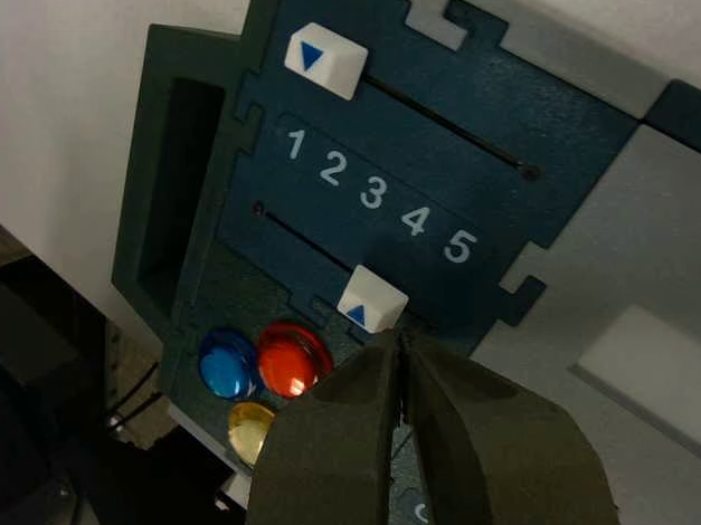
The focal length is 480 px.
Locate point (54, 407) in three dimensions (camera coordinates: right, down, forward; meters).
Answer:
(-0.158, 0.078, 0.261)

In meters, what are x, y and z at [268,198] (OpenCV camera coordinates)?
(-0.027, -0.022, 0.163)

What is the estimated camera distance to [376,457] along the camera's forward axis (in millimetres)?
72

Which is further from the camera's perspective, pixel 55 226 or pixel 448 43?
pixel 55 226

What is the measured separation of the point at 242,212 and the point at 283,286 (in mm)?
30

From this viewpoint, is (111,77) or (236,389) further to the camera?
(111,77)

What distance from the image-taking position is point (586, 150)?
0.112 metres

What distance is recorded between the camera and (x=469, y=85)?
4.71 inches

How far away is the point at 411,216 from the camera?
13.9cm

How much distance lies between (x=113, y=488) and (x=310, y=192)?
0.278 metres

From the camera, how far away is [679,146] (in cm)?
10.3

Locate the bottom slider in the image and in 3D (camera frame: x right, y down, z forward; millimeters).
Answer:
(371, 299), at (7, 11, 142)

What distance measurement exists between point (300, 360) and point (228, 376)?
0.039 meters

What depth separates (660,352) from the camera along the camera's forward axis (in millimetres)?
120

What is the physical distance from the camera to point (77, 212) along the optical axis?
36.6 centimetres

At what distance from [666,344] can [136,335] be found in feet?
1.187

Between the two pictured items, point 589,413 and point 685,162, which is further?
point 589,413

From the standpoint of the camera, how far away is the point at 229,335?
7.63 inches
